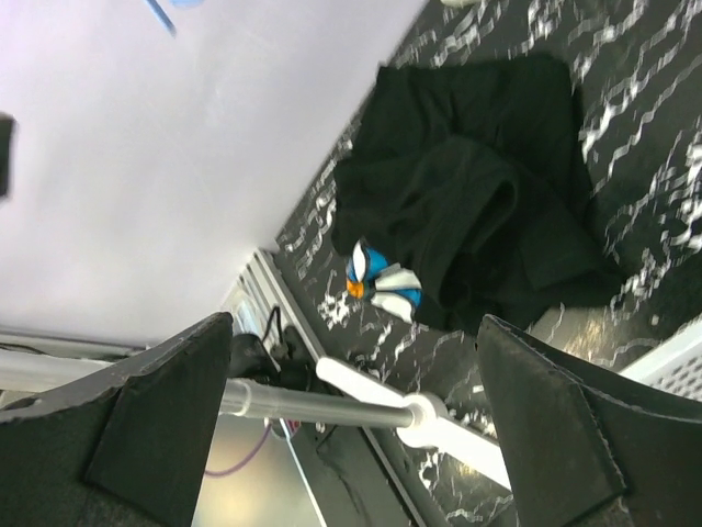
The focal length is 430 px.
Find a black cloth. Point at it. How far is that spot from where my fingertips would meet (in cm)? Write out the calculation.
Where the fingertips would meet: at (350, 324), depth ≈ 14.9 cm
Black cloth: at (464, 180), depth ≈ 36.6 cm
Forward = object depth - fingertip depth = 36.6 - 14.9 = 21.7 cm
Right of the fingertips ≈ 9.5 cm
Down from the fingertips ≈ -9.4 cm
Distance = sqrt(forward^2 + right^2 + down^2) = sqrt(21.7^2 + 9.5^2 + (-9.4)^2) = 25.5 cm
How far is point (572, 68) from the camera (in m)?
0.48
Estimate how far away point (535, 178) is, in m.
0.42
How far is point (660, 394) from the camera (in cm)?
8.0
